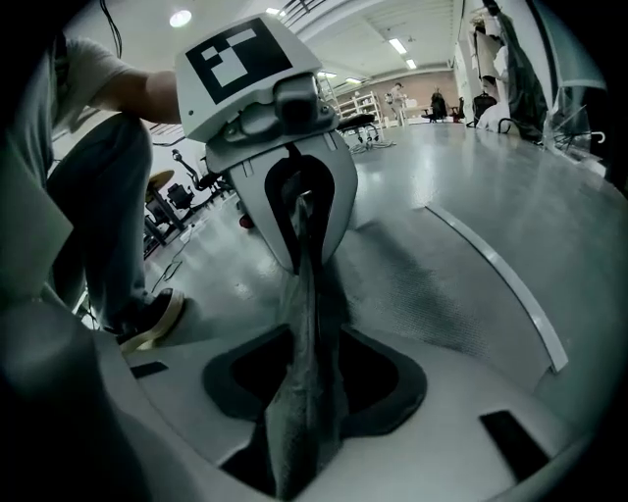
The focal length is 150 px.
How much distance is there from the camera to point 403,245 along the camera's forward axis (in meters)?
0.185

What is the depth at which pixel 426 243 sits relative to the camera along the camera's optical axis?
17.2cm

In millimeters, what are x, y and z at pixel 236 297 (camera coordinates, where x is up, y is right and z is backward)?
(-78, -141, -238)

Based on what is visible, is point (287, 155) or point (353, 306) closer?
point (287, 155)

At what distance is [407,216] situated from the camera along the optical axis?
22.5 centimetres

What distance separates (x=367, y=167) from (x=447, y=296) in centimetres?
52.4

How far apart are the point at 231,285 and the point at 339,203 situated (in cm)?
26.8

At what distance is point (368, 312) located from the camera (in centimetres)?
14.1

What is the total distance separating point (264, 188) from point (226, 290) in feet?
0.814

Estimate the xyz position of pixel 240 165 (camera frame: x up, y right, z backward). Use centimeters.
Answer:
(6.5, -5.6, -9.2)

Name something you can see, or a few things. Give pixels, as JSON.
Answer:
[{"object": "grey floor", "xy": [471, 195]}, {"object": "dust bag", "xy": [303, 412]}]

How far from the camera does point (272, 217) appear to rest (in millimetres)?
103

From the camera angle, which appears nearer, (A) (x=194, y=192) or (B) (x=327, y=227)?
(B) (x=327, y=227)

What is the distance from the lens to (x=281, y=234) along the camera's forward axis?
10.6 cm

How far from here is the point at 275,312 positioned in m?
0.192

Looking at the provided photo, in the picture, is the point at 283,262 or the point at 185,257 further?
the point at 185,257

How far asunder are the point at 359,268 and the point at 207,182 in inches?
106.20

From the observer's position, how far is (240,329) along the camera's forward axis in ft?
0.612
